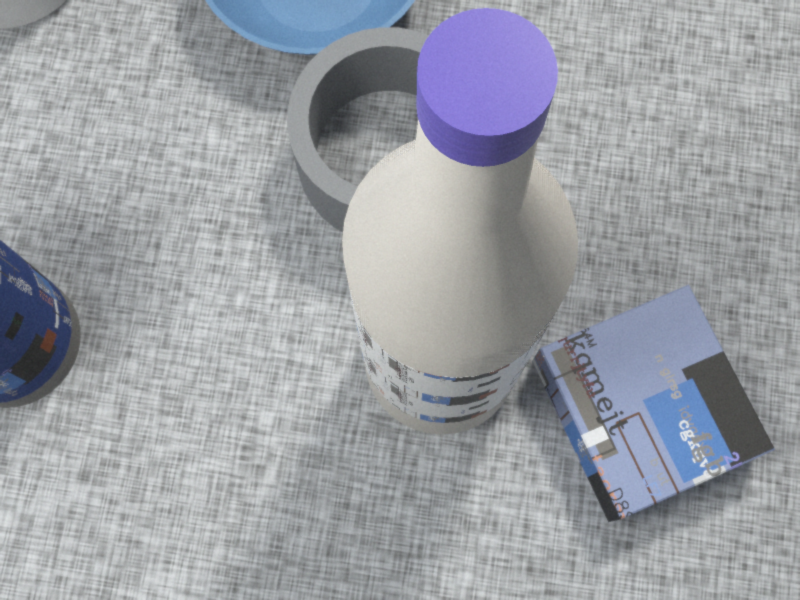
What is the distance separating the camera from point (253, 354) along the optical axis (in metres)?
0.510

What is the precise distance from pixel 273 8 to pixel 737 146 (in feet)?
0.849

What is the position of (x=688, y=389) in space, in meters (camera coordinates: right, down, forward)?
(0.133, 0.041, 0.473)

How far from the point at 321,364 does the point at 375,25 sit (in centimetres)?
18.1

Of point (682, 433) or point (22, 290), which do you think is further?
point (682, 433)

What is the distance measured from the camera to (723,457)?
46.5 centimetres

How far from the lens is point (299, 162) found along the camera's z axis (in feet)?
1.591

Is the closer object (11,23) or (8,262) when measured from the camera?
(8,262)

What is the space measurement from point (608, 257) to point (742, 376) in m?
0.088

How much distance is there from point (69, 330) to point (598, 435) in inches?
10.11

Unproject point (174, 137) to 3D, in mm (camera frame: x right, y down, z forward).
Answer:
(-119, -86, 541)

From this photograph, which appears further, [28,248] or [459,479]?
[28,248]

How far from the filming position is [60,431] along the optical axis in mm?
501

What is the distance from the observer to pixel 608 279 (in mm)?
519

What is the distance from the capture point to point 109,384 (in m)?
0.507

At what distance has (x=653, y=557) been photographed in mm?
484

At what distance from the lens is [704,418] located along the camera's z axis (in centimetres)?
46.9

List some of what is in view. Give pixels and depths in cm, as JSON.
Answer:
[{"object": "bottle", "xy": [462, 230], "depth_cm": 27.2}]
